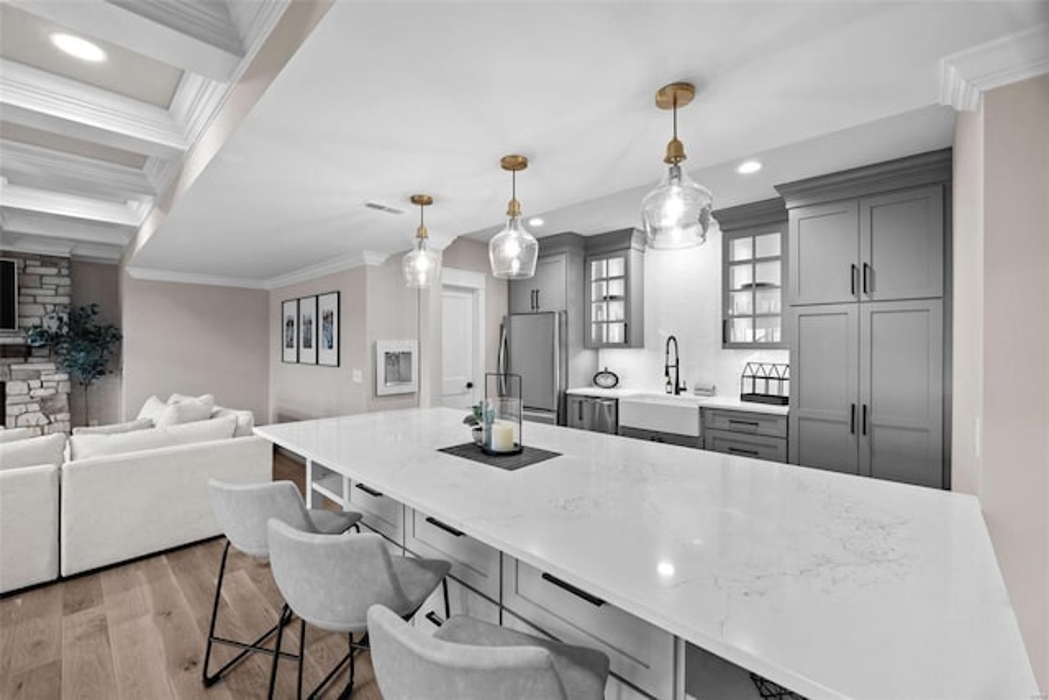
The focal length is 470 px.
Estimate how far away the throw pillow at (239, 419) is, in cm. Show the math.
Endpoints: (214, 416), (254, 422)
Physical size ≈ 30.8 cm
Size in the image = √((254 − 214)² + (422 − 416)²) = 40 px
Distance = focal length × physical size / size in the image = 470 × 30.8 / 40 = 361.9 cm
